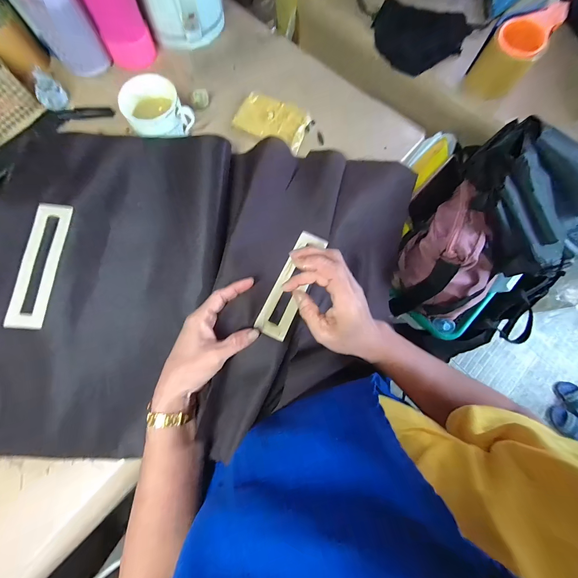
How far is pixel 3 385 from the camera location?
318 mm

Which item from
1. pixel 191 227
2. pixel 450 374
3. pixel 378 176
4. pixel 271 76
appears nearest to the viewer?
pixel 450 374

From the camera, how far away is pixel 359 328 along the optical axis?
280 millimetres

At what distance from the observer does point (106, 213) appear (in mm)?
361

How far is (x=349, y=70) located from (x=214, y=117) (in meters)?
0.367

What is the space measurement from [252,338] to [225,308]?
5.2cm

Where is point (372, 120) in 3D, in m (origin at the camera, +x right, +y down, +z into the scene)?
(0.157, -0.317, 0.495)

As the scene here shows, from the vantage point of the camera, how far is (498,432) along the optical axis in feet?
0.674

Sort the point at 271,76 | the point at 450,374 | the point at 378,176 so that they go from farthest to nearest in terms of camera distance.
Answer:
the point at 271,76
the point at 378,176
the point at 450,374

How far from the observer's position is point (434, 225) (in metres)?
0.455

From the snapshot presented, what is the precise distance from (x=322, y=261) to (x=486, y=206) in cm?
35.7

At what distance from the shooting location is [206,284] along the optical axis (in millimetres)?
364

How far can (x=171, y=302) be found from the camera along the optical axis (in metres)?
0.350

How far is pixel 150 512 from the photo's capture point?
272 mm

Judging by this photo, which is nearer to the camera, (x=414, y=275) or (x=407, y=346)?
(x=407, y=346)

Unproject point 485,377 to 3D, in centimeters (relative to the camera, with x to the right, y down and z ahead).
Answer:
(90.1, 40.7, 120.3)

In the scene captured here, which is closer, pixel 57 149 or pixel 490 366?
pixel 57 149

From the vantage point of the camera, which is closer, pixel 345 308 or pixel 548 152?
pixel 345 308

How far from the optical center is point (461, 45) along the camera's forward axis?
55.1cm

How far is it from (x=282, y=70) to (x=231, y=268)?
40.5 centimetres

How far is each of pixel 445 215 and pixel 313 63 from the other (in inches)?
14.42

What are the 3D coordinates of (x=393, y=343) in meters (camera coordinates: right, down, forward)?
(0.129, 0.067, 0.322)

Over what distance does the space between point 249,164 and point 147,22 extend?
13.80 inches
